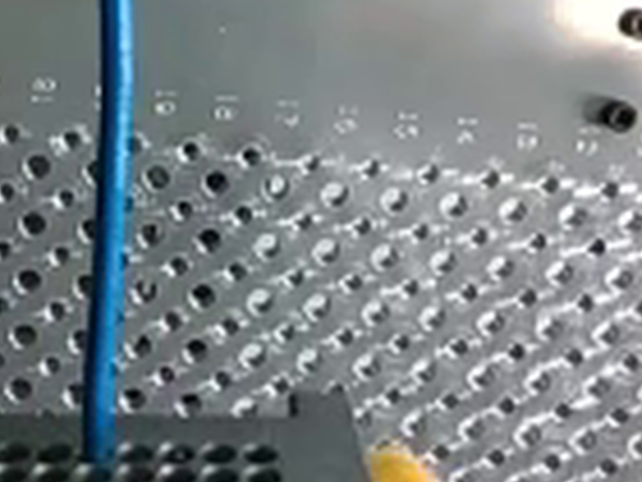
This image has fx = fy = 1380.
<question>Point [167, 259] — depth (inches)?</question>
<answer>18.2 inches.</answer>
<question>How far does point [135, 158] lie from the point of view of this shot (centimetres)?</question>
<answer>45.3 centimetres.</answer>
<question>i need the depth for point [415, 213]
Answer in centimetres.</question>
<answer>47.1 centimetres.</answer>
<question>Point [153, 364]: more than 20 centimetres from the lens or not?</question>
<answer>Yes.</answer>
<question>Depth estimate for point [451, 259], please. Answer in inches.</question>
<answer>18.9 inches.</answer>
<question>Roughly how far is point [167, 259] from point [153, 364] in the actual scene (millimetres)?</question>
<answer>38 millimetres.</answer>
